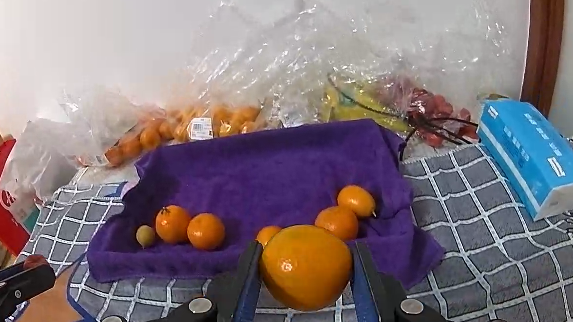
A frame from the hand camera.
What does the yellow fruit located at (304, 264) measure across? 3.2 centimetres
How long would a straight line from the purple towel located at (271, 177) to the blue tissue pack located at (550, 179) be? 33.2 centimetres
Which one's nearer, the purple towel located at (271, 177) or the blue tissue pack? the blue tissue pack
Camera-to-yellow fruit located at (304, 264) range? 10.0 centimetres
